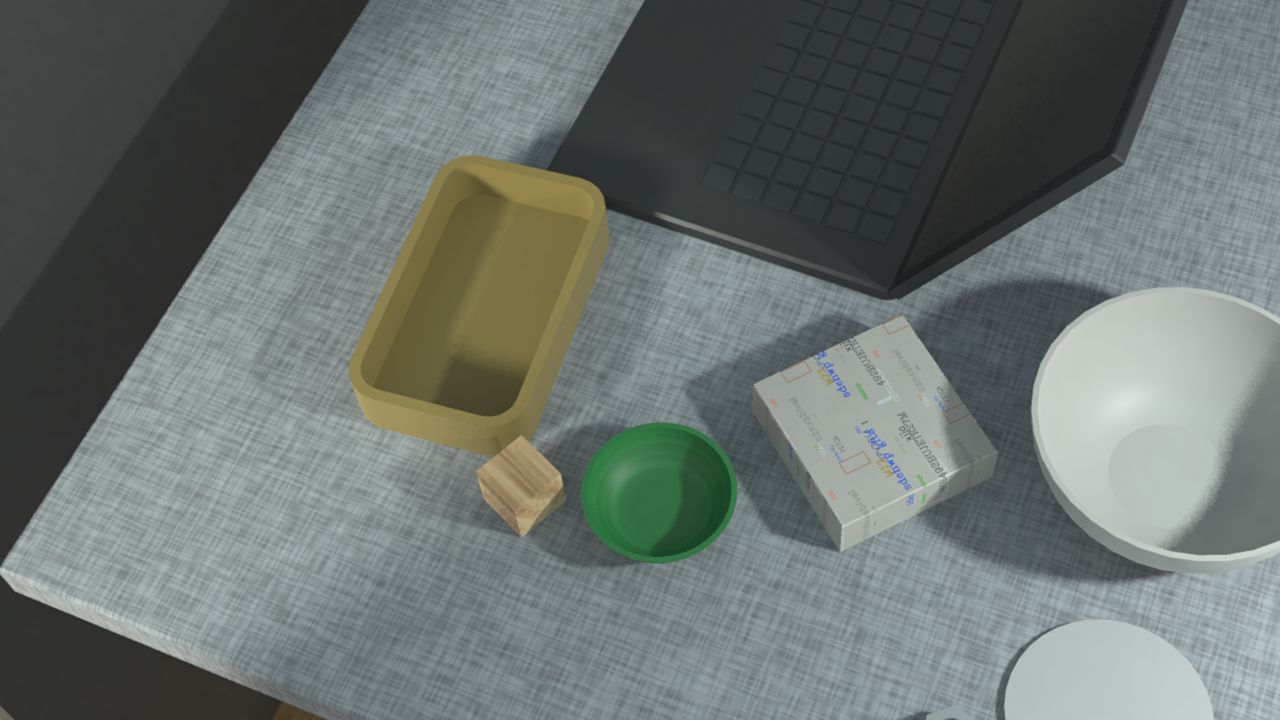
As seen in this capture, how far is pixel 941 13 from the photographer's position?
1.108m

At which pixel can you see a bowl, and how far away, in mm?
(659, 492), 962 mm

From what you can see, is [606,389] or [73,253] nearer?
[606,389]

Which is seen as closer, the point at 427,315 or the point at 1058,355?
the point at 1058,355

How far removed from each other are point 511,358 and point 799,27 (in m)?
0.277

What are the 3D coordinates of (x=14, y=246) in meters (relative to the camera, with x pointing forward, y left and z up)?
(1.102, 0.374, 0.068)

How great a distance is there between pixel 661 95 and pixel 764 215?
107mm

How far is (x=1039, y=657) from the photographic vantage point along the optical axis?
2.961ft

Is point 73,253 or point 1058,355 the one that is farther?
point 73,253

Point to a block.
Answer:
(521, 485)

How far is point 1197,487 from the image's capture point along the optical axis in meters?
0.944

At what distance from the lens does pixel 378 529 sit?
966 millimetres

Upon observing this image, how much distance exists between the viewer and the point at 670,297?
1.030m

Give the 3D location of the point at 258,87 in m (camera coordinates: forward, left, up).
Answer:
(1.314, 0.272, 0.194)

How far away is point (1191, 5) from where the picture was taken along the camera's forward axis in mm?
1114

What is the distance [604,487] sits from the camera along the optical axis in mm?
958

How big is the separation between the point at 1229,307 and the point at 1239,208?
124 mm

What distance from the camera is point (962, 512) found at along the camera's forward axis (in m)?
0.950

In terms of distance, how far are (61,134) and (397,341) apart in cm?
26.3
